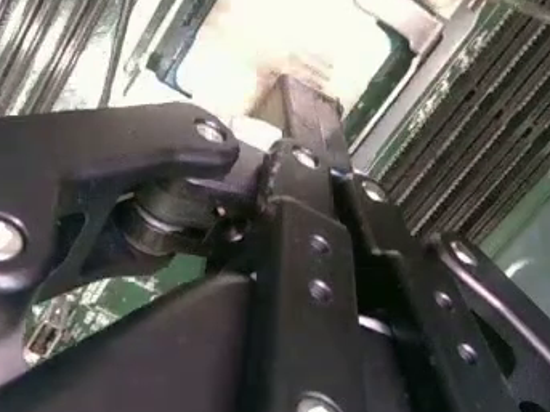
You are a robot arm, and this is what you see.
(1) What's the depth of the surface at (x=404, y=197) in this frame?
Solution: around 18.1 centimeters
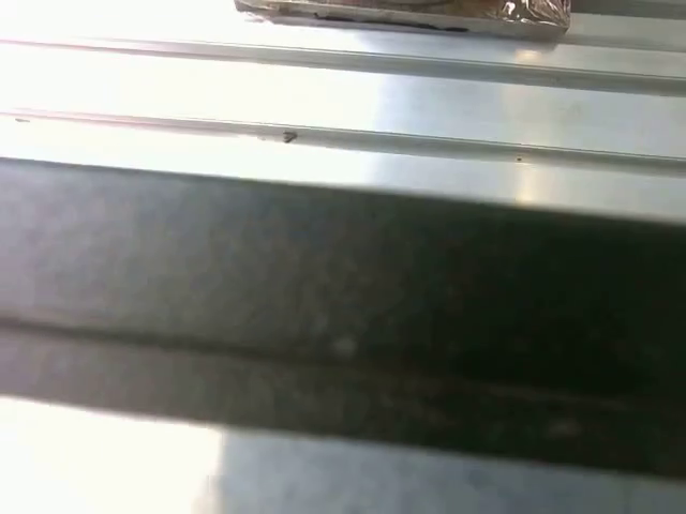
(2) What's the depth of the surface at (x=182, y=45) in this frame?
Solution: around 20.8 centimeters
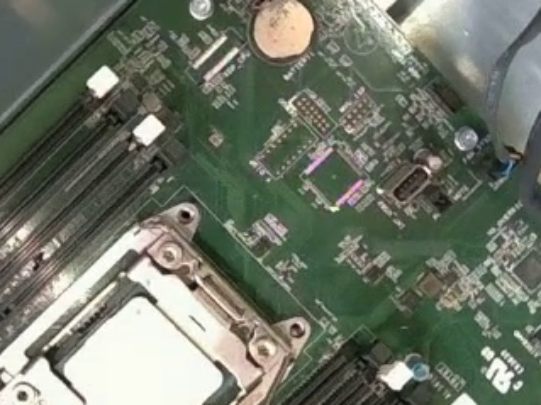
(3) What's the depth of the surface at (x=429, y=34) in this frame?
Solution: around 24.8 centimeters
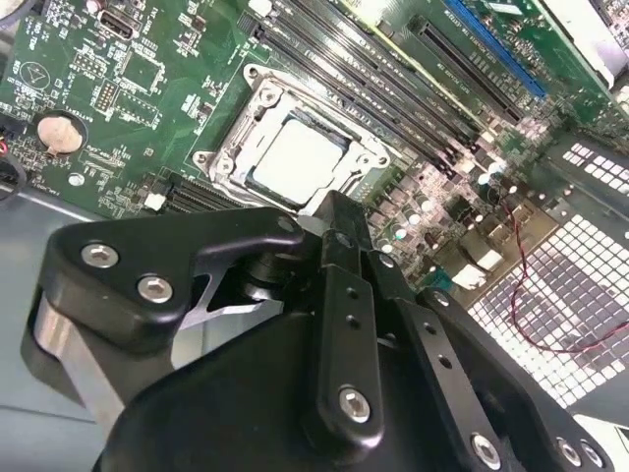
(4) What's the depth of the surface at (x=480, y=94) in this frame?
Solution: around 22.6 centimeters
